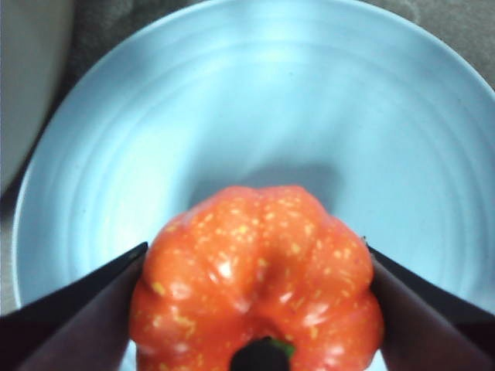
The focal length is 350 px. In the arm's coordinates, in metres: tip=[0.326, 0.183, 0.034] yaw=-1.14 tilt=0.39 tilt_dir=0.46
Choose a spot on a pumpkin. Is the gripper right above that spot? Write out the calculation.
Pumpkin: pixel (255, 263)
Going straight down, the gripper lands at: (253, 251)
Gap right in the picture ≈ 0.001 m
Gap up in the picture ≈ 0.004 m
Picture right, in the arm's axes = (cos(yaw), sin(yaw)) = (cos(-1.14), sin(-1.14)) = (0.418, -0.909)
Picture up, in the arm's axes = (-sin(yaw), cos(yaw)) = (0.909, 0.418)
Move = gap right * picture right + gap up * picture up = 0.001 * (0.418, -0.909) + 0.004 * (0.909, 0.418) = (0.004, 0.001) m
Goal = tip + move = (0.326, 0.183) + (0.004, 0.001) = (0.330, 0.184) m
Length of the move = sqrt(0.004^2 + 0.001^2) = 0.004 m
Lined up (within 0.02 m)? 0.004 < 0.02, so yes
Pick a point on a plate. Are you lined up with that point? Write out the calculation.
Plate: pixel (255, 101)
Going straight down, the gripper lands at: (253, 251)
Gap right in the picture ≈ 0.000 m
Gap up in the picture ≈ 0.062 m
Picture right, in the arm's axes = (cos(yaw), sin(yaw)) = (cos(-1.14), sin(-1.14)) = (0.418, -0.909)
Picture up, in the arm's axes = (-sin(yaw), cos(yaw)) = (0.909, 0.418)
Move = gap right * picture right + gap up * picture up = 0.000 * (0.418, -0.909) + 0.062 * (0.909, 0.418) = (0.056, 0.026) m
Goal = tip + move = (0.326, 0.183) + (0.056, 0.026) = (0.382, 0.209) m
Length of the move = sqrt(0.056^2 + 0.026^2) = 0.062 m
Lined up (within 0.02 m)? 0.062 >= 0.02, so no
